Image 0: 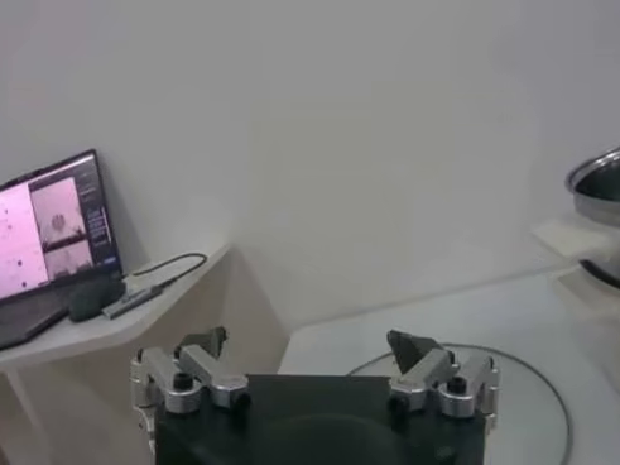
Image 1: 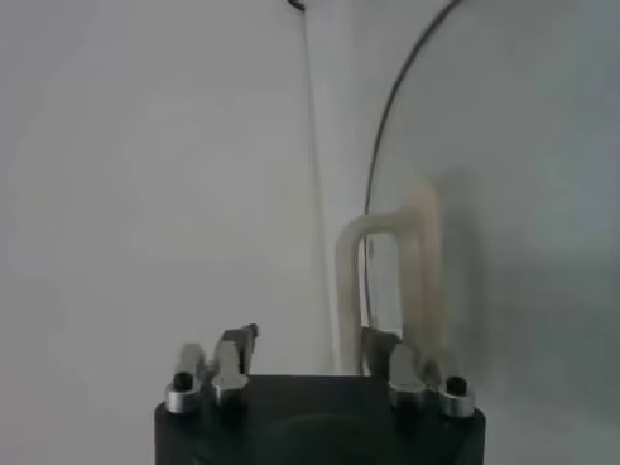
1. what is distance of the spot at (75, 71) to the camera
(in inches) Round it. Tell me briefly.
19 in or so.
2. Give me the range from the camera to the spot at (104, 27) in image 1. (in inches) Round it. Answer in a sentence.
I'd say 19 in.
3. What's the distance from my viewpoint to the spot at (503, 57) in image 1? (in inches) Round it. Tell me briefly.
Around 7 in.
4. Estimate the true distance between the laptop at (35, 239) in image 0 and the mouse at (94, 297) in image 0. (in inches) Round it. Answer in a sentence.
That's roughly 15 in.
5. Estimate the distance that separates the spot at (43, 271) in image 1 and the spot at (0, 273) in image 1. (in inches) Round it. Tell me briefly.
About 2 in.
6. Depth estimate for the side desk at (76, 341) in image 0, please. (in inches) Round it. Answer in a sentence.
It's about 19 in away.
